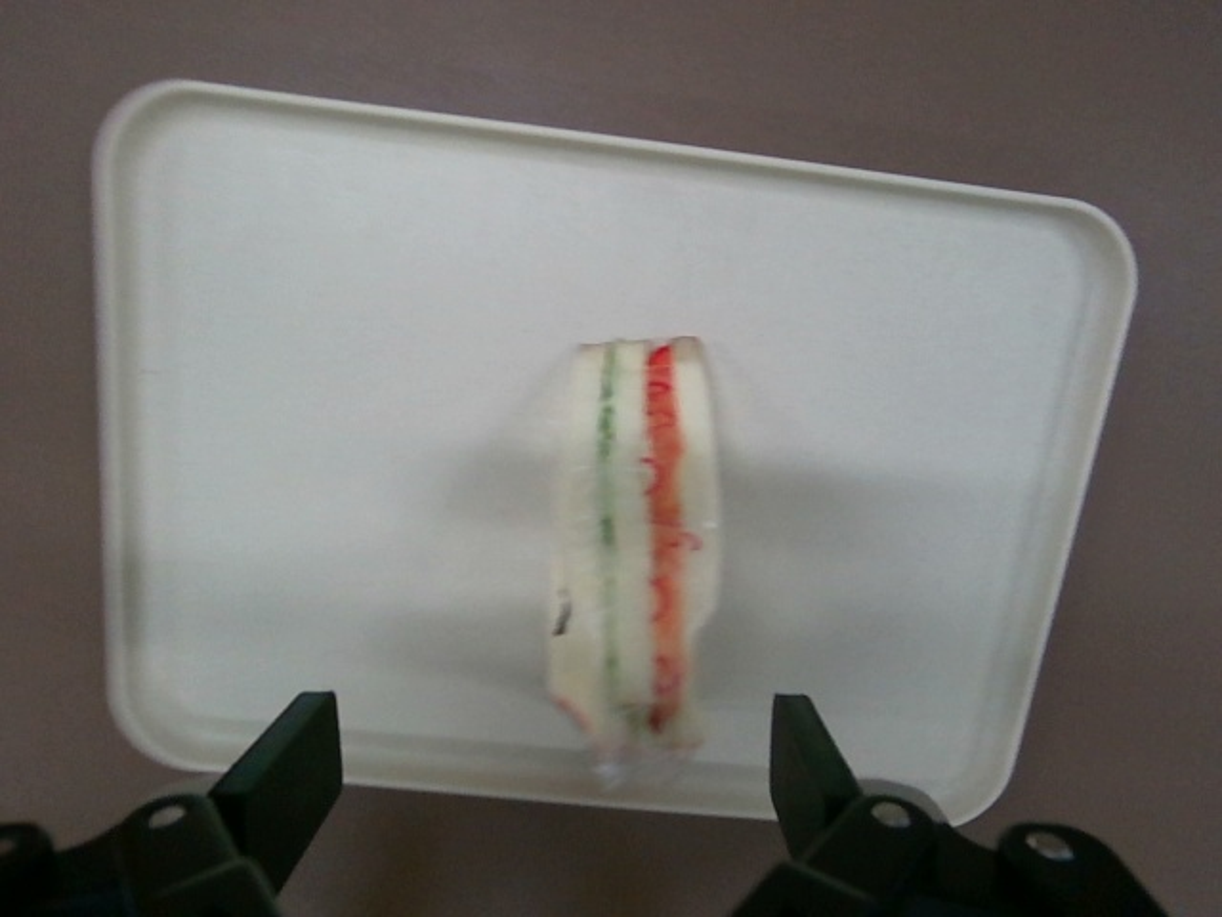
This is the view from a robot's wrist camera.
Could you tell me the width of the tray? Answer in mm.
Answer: 270
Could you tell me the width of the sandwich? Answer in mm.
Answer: 53
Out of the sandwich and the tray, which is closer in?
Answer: sandwich
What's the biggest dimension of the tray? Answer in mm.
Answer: 388
